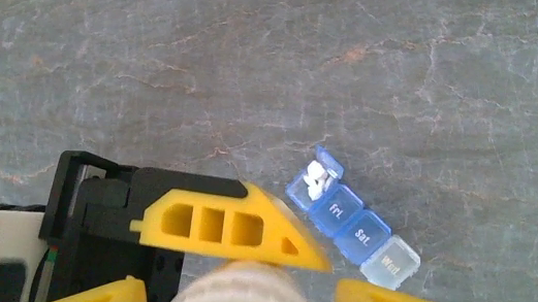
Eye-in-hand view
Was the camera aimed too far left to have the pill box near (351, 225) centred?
Yes.
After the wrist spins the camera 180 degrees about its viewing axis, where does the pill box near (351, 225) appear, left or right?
Left.
